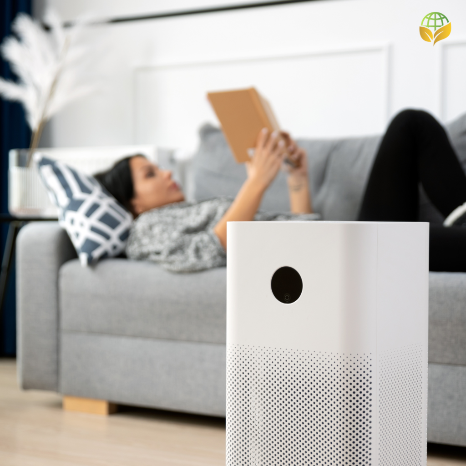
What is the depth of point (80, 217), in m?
3.221
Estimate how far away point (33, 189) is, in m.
4.633
